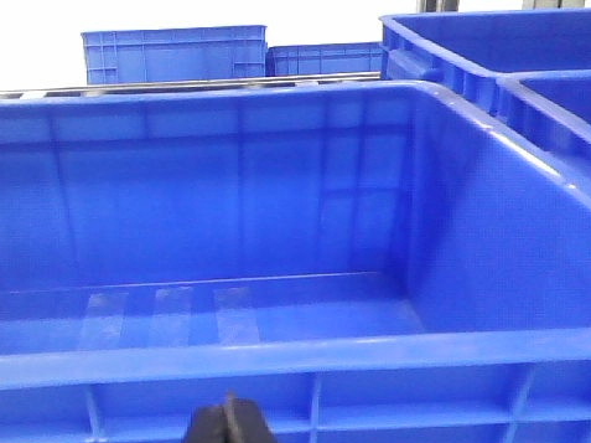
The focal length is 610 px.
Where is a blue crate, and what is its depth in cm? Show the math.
Pixel: (202, 52)
Edge pixels: (85, 58), (264, 51)
Apparent span = √((264 − 85)² + (58 − 51)²) = 179 px
Real span ≈ 40.7 cm
Depth = focal length × real span / apparent span = 610 × 40.7 / 179 = 138.7 cm
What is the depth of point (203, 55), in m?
1.392
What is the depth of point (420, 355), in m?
0.175
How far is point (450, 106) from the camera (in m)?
0.394
